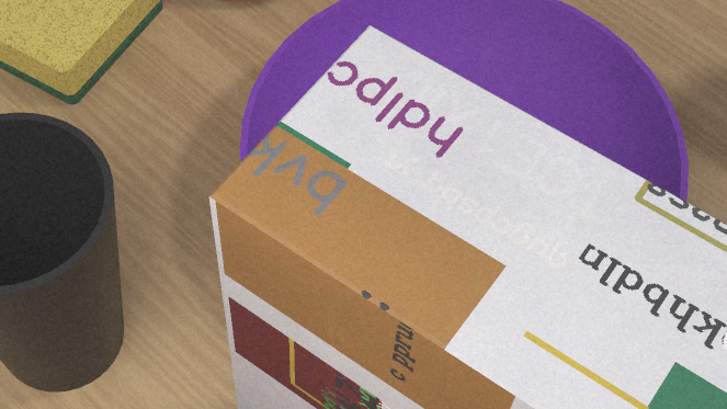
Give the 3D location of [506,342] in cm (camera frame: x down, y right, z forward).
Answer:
(2.8, 2.9, 23.3)

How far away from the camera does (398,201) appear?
0.250m

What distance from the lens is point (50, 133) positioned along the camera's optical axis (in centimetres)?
39.7

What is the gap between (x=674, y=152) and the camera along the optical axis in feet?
1.568

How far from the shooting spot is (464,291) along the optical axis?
0.784ft

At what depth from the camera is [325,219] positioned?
0.810 ft

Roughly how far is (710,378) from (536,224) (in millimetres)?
47

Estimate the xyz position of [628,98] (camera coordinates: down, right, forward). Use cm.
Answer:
(-4.7, 11.6, 50.4)

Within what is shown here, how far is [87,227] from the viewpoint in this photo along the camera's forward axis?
1.425ft

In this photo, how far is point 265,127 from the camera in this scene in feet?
1.595

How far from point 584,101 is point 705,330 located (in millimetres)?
291

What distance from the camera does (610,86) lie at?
1.675 feet

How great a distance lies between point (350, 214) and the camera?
248 mm

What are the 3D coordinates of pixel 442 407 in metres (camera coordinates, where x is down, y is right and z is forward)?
(0.045, 0.018, 0.254)
